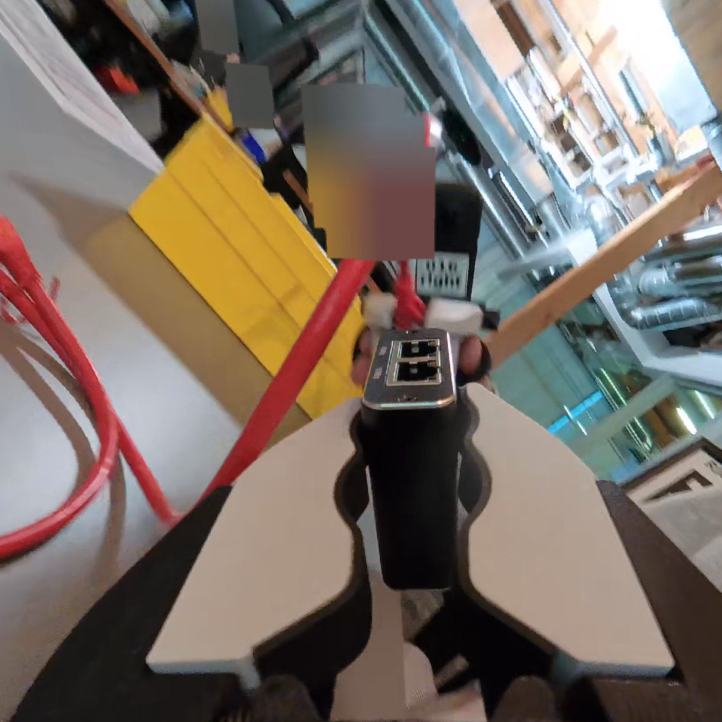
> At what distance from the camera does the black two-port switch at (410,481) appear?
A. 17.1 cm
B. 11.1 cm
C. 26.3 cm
B
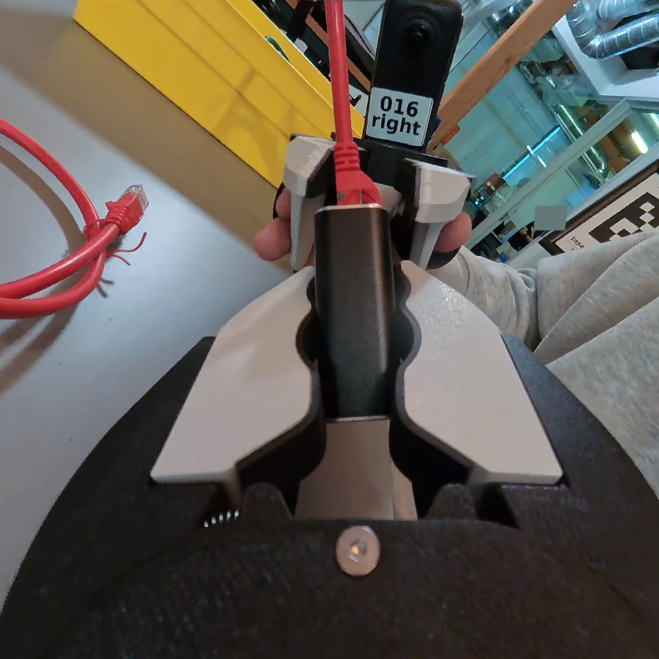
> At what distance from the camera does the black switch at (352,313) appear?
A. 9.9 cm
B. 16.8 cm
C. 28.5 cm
A
